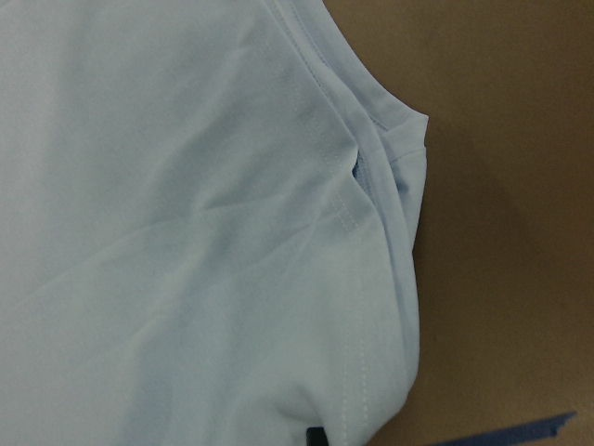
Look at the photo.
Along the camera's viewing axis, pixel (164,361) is 244 mm out.
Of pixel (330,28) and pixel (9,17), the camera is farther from pixel (9,17).
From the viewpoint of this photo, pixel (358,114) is 228 mm away.
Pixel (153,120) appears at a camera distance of 254 mm.
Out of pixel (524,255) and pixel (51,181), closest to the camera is pixel (524,255).
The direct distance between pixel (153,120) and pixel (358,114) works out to 121 mm.
